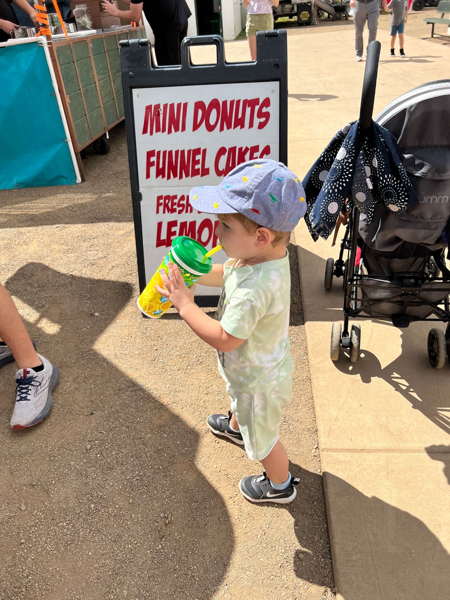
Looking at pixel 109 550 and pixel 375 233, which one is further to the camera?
pixel 375 233

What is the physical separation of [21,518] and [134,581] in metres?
0.61

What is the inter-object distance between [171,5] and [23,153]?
2381 mm

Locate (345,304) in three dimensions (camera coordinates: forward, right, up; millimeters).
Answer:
(2629, 661, -24)

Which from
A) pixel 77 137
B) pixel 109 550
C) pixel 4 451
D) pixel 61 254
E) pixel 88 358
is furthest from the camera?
pixel 77 137

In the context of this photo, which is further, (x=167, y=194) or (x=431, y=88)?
(x=167, y=194)

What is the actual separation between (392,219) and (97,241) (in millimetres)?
2849

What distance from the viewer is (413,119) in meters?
2.18

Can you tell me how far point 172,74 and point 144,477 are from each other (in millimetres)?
2243

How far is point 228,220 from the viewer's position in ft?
5.18

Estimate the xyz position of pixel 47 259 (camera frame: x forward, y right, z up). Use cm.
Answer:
(412, -153, 35)

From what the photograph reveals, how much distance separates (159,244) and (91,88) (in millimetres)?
3997

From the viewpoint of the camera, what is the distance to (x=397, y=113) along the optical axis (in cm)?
225

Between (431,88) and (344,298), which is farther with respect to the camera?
(344,298)

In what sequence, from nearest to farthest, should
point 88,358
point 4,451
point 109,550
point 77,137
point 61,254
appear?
point 109,550 → point 4,451 → point 88,358 → point 61,254 → point 77,137

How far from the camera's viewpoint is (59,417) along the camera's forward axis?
2570 millimetres

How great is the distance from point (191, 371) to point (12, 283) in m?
1.84

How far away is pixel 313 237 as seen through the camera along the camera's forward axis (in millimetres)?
2334

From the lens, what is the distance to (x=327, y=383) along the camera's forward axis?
8.77 ft

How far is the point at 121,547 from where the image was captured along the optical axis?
193cm

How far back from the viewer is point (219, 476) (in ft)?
7.27

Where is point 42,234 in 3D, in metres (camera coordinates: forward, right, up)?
(4.58, -1.74, 0.63)

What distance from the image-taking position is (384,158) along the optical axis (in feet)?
6.81
